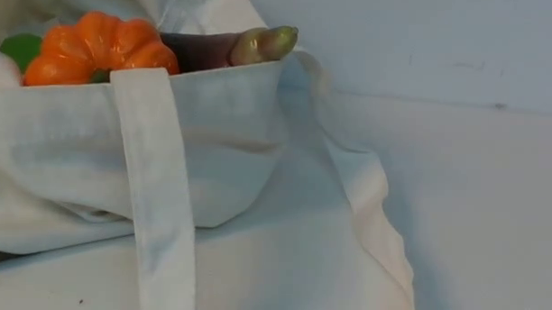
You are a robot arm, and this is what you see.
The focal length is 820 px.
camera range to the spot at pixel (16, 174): 37.4 centimetres
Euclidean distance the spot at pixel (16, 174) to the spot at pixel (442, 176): 26.2 centimetres
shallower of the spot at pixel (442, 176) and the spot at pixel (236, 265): the spot at pixel (236, 265)
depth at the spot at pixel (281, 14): 57.8 centimetres
